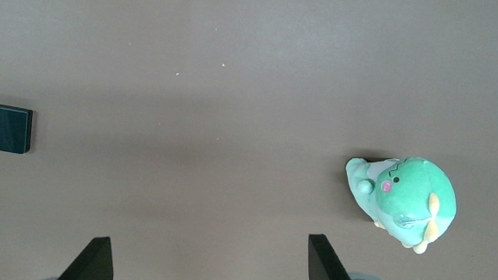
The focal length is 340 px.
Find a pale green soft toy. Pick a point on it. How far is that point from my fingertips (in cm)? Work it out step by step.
Where the fingertips would meet: at (210, 241), depth: about 16.4 cm
Pale green soft toy: at (406, 194), depth: about 45.1 cm
Forward = object depth - fingertip depth = 45.1 - 16.4 = 28.7 cm
Right of the fingertips: about 24.7 cm
Down from the fingertips: about 4.1 cm
Straight-line distance = sqrt(forward^2 + right^2 + down^2) = sqrt(28.7^2 + 24.7^2 + 4.1^2) = 38.1 cm
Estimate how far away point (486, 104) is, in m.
0.590
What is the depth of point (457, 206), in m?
0.624
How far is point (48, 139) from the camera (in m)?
0.625
